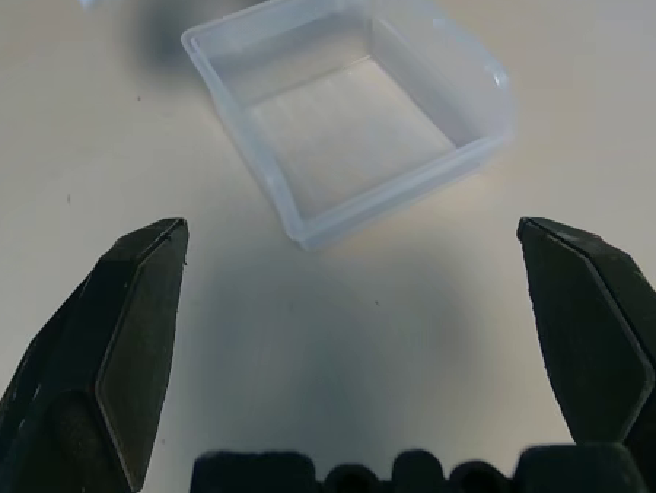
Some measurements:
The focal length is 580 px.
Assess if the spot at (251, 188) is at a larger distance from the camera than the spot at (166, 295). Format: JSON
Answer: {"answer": true}
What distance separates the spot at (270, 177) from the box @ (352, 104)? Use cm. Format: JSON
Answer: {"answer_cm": 6.4}
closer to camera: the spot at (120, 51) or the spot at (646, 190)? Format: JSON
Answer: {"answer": "spot at (646, 190)"}
